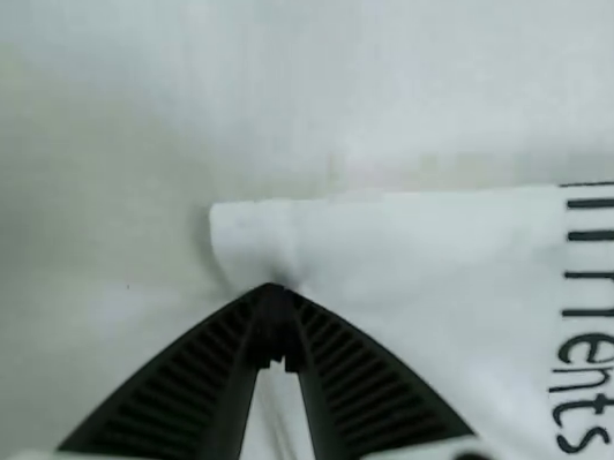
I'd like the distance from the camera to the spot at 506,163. 4 inches
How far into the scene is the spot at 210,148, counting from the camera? 4 inches
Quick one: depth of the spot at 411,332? 5 inches
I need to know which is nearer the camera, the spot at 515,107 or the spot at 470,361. the spot at 515,107
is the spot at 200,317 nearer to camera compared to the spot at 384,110 no
